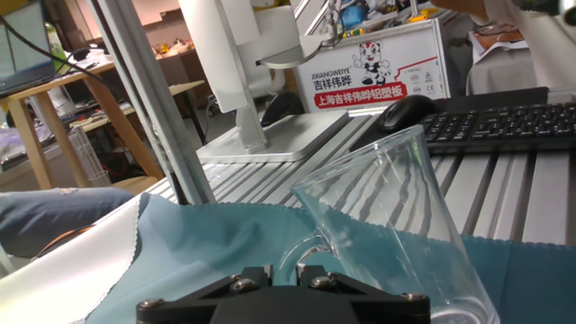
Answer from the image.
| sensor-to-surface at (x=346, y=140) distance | 0.686 meters |
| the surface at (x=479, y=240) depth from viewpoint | 0.354 meters |
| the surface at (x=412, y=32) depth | 2.221 meters |
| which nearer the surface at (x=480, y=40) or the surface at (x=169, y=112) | the surface at (x=169, y=112) |
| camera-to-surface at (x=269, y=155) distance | 0.692 meters |
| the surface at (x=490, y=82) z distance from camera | 2.107 meters |
